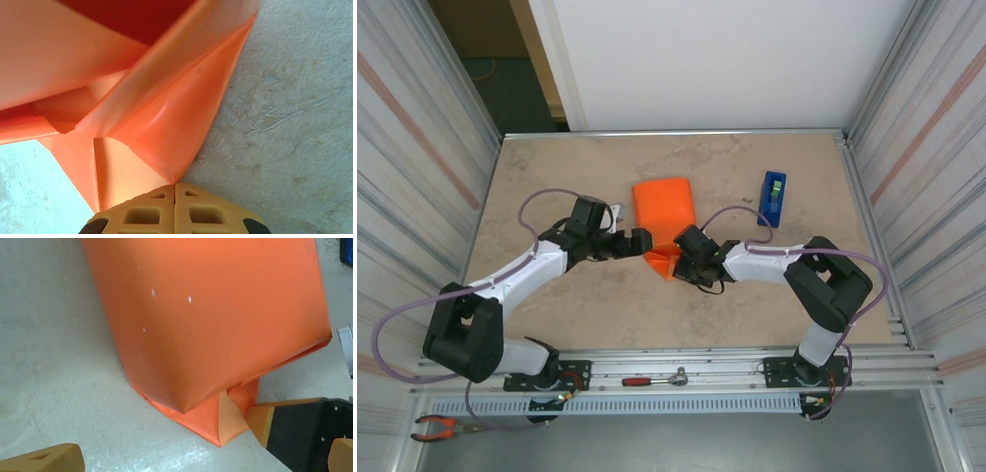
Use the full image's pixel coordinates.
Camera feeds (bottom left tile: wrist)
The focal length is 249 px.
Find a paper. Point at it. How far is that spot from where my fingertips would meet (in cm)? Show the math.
Where the fingertips would meet: at (203, 451), depth ≈ 9.4 cm
Paper: at (204, 305), depth ≈ 12.5 cm
Forward = object depth − fingertip depth = 12.5 − 9.4 = 3.1 cm
Right of the fingertips ≈ 0.1 cm
Down from the fingertips ≈ -6.2 cm
Distance = √(forward² + right² + down²) = √(3.1² + 0.1² + (-6.2)²) = 6.9 cm
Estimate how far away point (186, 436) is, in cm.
20.3
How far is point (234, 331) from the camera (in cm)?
13.6
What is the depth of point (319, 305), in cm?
18.2
